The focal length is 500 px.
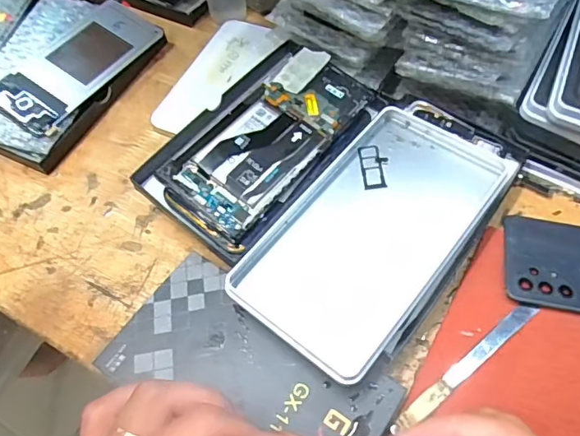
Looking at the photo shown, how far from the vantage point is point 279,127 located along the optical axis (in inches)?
14.40

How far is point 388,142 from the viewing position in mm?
362

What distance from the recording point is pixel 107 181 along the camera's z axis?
403mm

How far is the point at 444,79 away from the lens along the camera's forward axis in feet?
1.197

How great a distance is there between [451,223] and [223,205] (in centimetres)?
15.1

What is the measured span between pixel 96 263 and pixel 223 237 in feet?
0.331

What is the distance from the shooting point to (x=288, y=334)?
290 millimetres

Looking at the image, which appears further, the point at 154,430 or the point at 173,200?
the point at 173,200

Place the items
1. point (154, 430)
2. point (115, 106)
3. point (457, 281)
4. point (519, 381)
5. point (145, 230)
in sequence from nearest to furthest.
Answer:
1. point (154, 430)
2. point (519, 381)
3. point (457, 281)
4. point (145, 230)
5. point (115, 106)

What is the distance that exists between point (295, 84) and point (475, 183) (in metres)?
0.150

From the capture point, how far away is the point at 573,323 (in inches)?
12.54

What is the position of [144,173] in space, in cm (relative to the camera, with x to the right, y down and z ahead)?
(-10.2, -3.1, 35.4)

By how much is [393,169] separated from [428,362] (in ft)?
0.431

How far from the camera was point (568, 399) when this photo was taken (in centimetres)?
29.8

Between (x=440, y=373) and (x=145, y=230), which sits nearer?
(x=440, y=373)

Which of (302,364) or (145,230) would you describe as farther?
(145,230)

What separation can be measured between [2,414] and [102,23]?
0.490m

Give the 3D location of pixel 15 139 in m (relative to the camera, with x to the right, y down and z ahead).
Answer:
(-0.214, -0.061, 0.396)

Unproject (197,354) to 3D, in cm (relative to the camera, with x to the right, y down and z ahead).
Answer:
(-5.7, 8.5, 31.3)

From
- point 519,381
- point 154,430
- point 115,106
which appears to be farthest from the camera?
point 115,106

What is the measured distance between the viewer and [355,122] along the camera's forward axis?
376 mm

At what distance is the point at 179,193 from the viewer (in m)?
0.342

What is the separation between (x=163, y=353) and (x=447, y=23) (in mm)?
280
